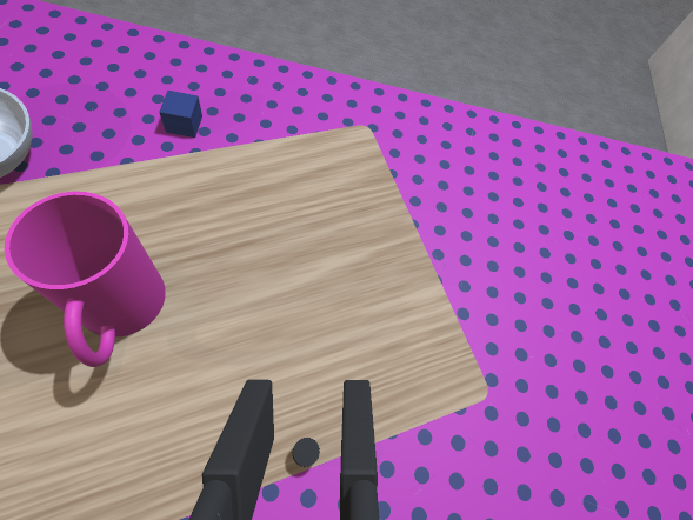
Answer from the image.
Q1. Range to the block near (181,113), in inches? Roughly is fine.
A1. 18

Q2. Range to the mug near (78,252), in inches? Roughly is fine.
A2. 14

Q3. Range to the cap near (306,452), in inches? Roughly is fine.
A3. 13

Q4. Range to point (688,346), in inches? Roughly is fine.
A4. 18

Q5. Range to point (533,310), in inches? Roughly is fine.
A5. 17

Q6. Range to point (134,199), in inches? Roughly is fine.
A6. 17

